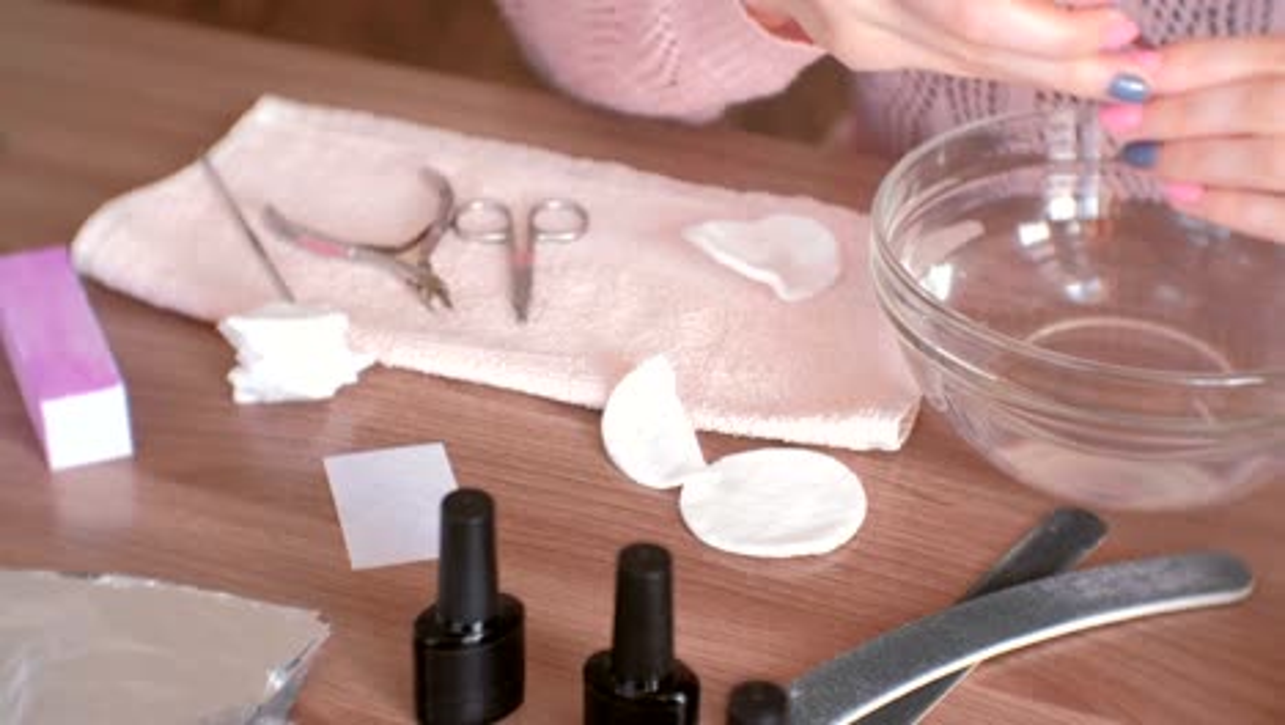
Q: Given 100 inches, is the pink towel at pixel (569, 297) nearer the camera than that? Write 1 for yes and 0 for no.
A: 1
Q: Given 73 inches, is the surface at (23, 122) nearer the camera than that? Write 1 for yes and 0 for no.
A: 1
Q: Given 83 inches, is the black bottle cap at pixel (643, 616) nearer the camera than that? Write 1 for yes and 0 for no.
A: 1
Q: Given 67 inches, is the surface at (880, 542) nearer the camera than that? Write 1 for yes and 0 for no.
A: 1
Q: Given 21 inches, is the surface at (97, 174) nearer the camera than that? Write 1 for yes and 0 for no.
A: 0
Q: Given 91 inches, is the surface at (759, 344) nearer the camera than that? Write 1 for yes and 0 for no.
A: 1
